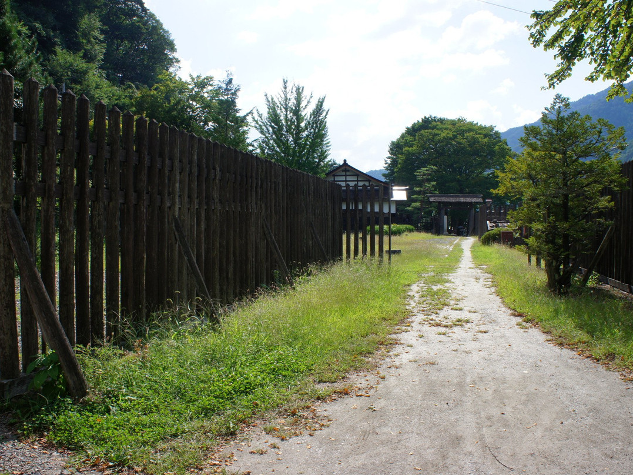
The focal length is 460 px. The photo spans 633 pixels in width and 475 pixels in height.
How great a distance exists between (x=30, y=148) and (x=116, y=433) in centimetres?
234

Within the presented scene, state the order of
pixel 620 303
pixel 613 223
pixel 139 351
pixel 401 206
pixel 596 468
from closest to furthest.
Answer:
pixel 596 468, pixel 139 351, pixel 620 303, pixel 613 223, pixel 401 206

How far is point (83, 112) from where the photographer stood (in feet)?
13.5

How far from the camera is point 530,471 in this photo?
8.71 feet

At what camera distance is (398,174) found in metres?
65.7

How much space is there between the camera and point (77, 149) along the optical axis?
412cm

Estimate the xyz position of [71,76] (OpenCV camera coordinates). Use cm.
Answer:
(-1359, -895, 2532)

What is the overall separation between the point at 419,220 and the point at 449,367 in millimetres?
46171

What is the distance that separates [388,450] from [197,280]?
10.7 feet

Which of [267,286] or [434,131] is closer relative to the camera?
[267,286]

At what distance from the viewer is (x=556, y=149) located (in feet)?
26.8

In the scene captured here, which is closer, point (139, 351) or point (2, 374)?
point (2, 374)

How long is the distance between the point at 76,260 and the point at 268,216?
4211 millimetres

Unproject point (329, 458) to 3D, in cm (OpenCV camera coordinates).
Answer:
(8, 138, 287)

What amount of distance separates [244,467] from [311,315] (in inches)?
129

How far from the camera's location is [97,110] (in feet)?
14.0

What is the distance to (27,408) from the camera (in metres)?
3.35

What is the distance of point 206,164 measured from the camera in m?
6.19

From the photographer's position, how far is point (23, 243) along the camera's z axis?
347 centimetres

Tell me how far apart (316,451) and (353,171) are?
133 ft

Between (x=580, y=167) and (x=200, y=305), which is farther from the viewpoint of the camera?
(x=580, y=167)

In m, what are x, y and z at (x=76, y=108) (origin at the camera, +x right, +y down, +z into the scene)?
(-2.19, -1.18, 4.18)

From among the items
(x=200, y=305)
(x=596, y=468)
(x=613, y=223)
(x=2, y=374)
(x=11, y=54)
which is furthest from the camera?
(x=11, y=54)
